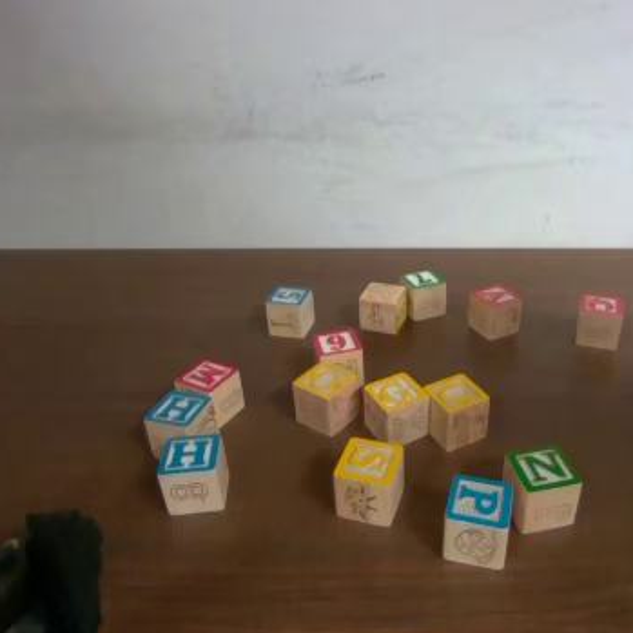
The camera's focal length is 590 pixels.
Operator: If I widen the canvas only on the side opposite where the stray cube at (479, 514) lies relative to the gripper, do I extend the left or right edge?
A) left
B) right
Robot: A) left
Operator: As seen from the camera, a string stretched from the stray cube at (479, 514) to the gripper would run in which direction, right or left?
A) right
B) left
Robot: B) left
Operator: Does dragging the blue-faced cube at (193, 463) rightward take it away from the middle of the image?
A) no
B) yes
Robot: A) no
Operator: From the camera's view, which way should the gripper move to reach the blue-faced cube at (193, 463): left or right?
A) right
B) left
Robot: B) left
